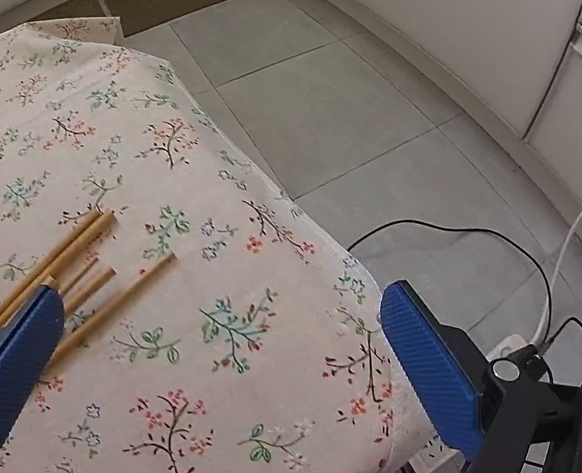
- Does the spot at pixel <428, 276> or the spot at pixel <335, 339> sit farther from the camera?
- the spot at pixel <428, 276>
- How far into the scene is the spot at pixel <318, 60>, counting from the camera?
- 74.2 cm
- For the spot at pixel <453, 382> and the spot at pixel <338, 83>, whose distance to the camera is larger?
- the spot at pixel <338, 83>
